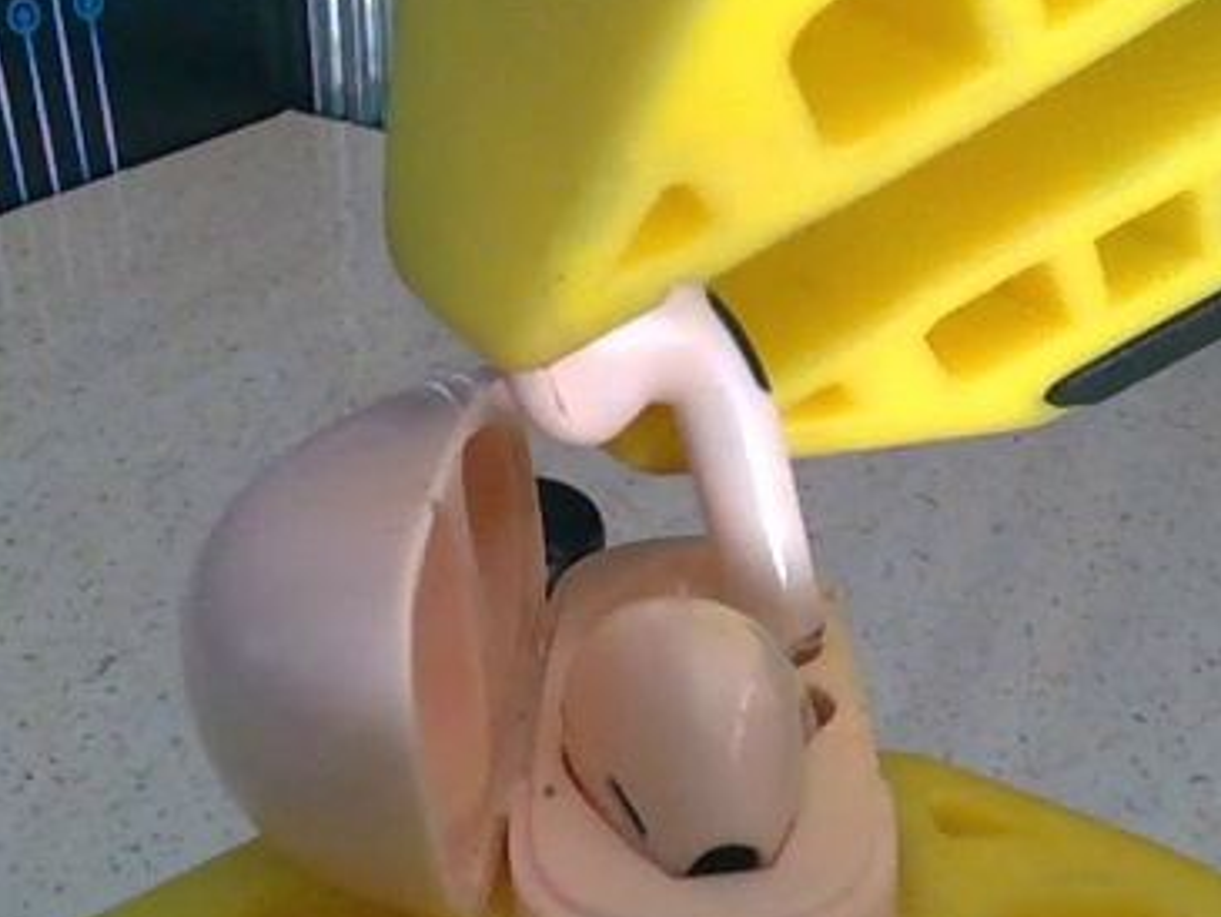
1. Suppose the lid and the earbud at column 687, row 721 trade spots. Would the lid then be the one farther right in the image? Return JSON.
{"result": "yes"}
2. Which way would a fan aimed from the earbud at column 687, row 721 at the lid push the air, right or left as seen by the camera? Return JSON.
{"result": "left"}
